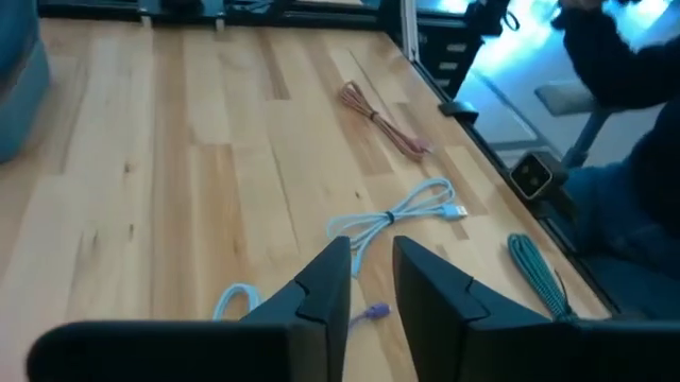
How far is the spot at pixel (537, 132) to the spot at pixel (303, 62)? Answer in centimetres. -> Around 202.1 centimetres
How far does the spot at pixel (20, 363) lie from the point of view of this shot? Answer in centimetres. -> Around 22.0 centimetres
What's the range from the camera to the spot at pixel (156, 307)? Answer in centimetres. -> Around 25.6 centimetres
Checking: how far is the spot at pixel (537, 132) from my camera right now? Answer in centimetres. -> Around 210.5 centimetres
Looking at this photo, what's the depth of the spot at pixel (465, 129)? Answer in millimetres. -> Around 487 millimetres
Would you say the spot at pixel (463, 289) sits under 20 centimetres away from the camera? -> Yep
